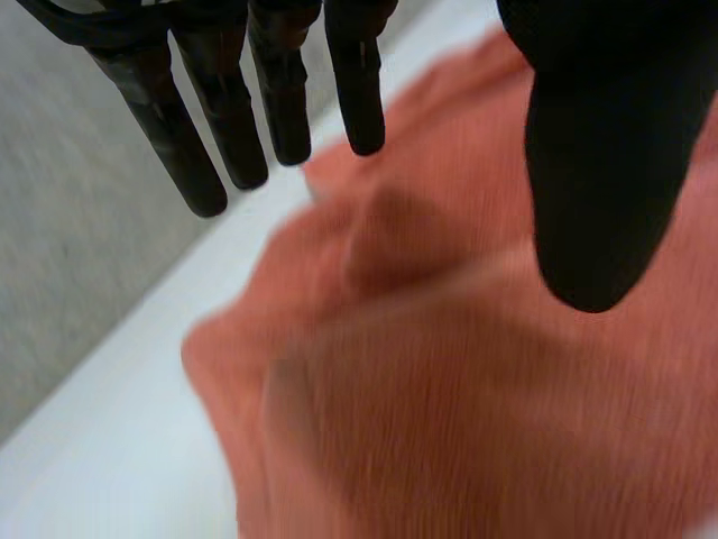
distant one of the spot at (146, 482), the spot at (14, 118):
the spot at (14, 118)
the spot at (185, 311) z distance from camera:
40.6 cm
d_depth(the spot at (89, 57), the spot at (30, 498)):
14.6 cm
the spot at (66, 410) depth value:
42.3 cm
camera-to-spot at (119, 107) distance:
50.2 cm
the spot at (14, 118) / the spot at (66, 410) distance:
30.2 cm
